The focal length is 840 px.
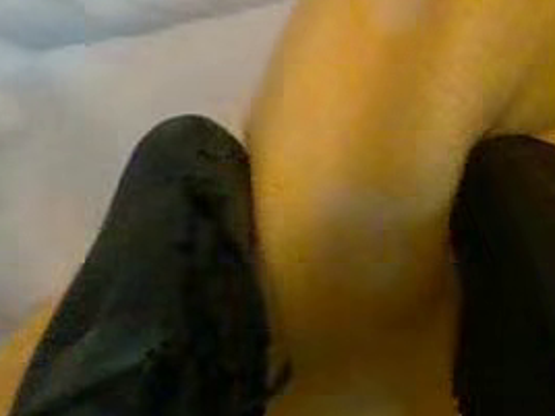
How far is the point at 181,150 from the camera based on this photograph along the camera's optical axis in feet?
0.270

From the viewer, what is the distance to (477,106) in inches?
3.14

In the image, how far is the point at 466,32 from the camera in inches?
3.05

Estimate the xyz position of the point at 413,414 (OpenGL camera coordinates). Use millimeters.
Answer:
(15, -22, -96)

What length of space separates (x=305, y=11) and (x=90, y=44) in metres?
0.049

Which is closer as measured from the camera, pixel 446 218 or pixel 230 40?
pixel 446 218

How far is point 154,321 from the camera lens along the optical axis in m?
0.064

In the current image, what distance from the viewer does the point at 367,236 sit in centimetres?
8.1

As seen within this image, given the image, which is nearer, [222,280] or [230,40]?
[222,280]

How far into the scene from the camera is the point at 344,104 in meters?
0.082

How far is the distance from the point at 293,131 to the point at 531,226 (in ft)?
0.082

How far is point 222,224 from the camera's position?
0.073 m

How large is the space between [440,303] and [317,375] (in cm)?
1.5

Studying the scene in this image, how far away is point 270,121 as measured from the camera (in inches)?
3.46

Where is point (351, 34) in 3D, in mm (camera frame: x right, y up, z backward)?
(7, 18, -85)

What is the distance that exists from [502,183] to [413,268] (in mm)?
13

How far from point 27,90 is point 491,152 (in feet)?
0.270

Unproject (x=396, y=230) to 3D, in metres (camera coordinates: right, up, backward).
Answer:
(0.011, -0.002, -0.081)

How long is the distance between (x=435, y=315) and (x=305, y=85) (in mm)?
27

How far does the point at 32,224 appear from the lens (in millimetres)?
145
